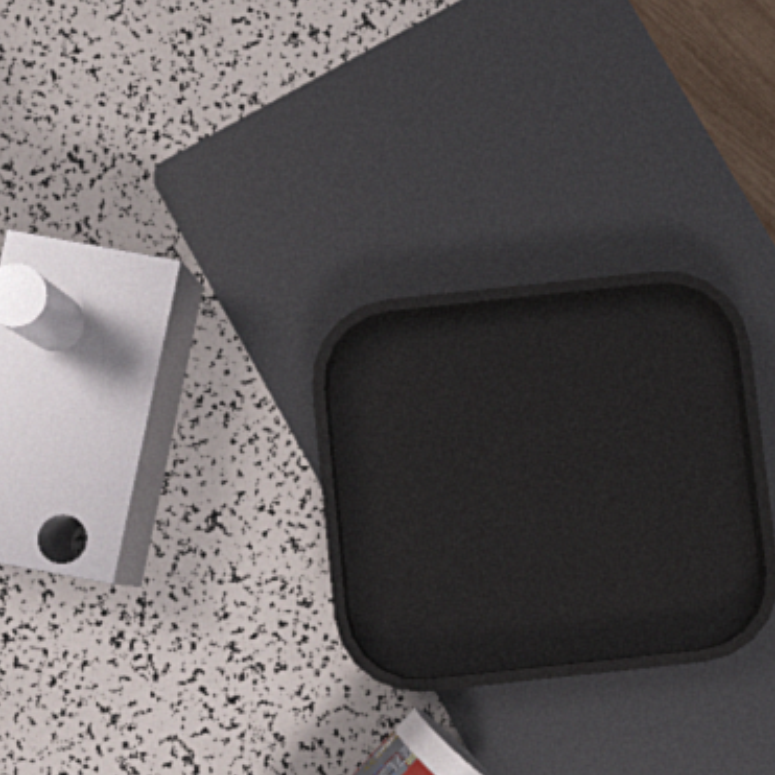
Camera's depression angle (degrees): 79°
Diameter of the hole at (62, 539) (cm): 2.5 centimetres
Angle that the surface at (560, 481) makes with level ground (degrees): 0°
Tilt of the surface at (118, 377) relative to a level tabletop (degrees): 0°
